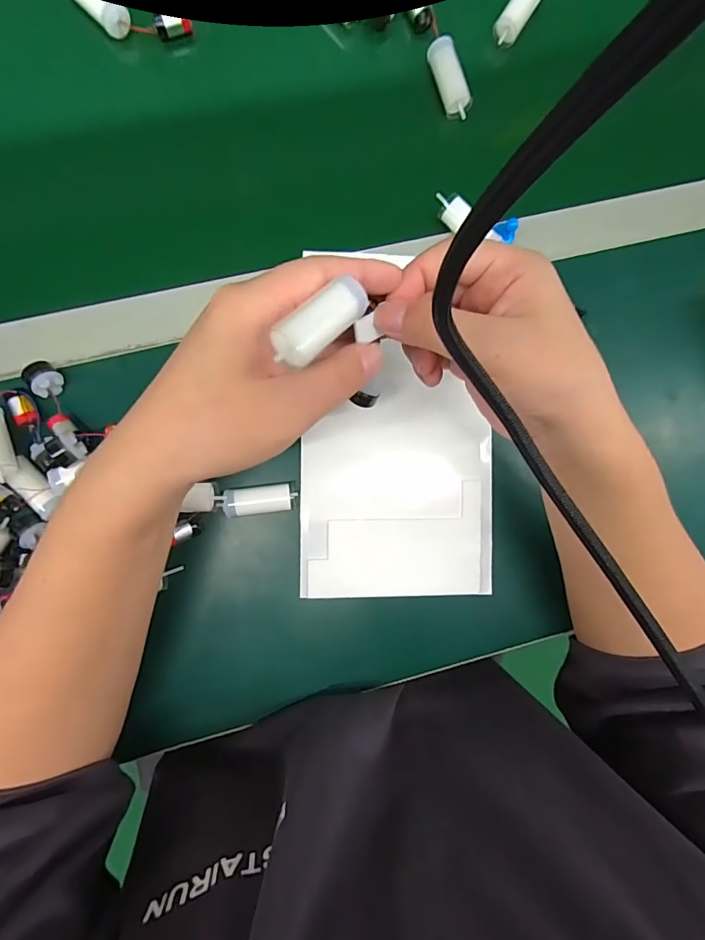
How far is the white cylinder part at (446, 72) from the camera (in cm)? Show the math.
Opposite edges: (436, 38), (464, 120)
Physical span ≈ 7.0 cm
Apparent span = √((464 − 436)² + (120 − 38)²) = 87 px
Focal length ≈ 450 px
Distance = focal length × physical span / apparent span = 450 × 7.0 / 87 = 36.2 cm
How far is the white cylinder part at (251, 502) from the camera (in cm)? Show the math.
Opposite edges: (215, 505), (296, 495)
Physical span ≈ 6.1 cm
Apparent span = √((296 − 215)² + (505 − 495)²) = 82 px
Distance = focal length × physical span / apparent span = 450 × 6.1 / 82 = 33.5 cm
